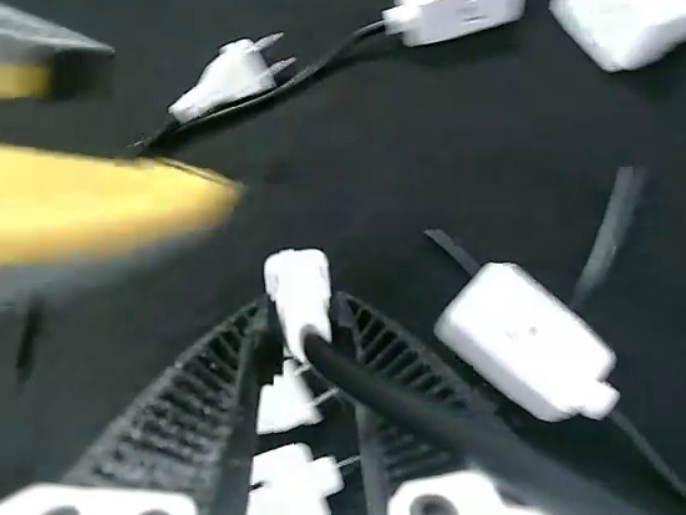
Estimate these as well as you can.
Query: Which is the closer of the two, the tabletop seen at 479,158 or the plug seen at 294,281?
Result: plug
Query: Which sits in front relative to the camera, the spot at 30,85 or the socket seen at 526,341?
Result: spot at 30,85
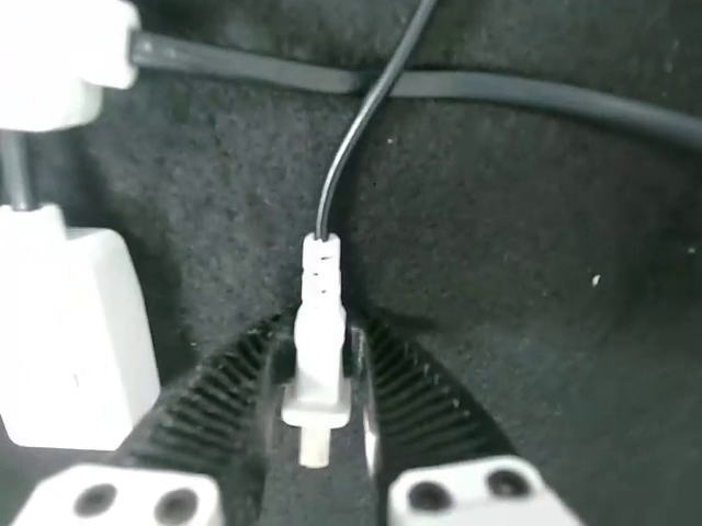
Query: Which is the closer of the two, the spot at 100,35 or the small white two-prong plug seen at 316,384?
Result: spot at 100,35
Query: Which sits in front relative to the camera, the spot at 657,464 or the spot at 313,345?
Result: spot at 313,345
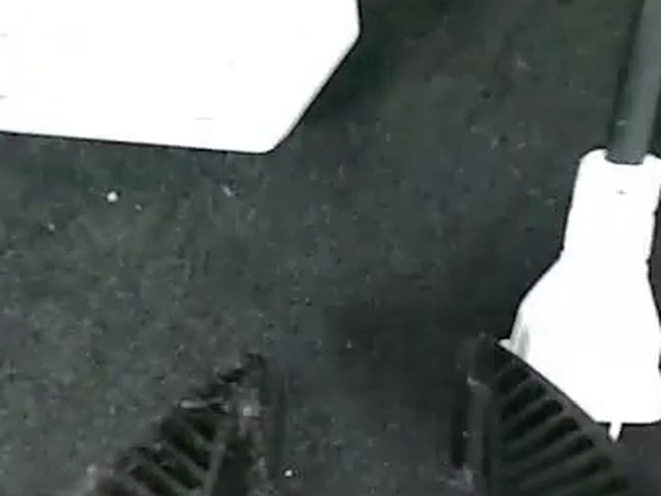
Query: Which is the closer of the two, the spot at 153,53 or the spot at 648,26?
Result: spot at 153,53
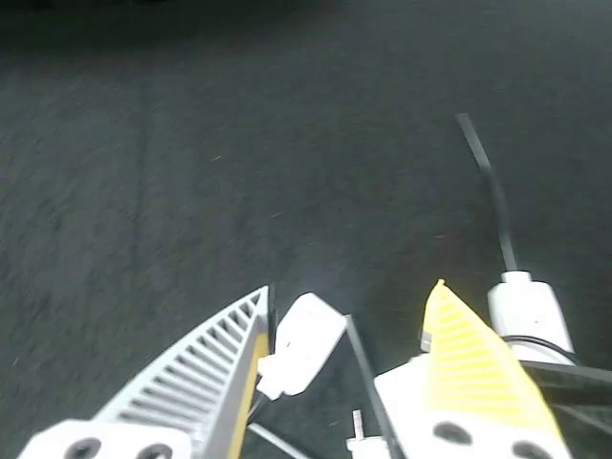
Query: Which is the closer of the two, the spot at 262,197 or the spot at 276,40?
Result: spot at 262,197
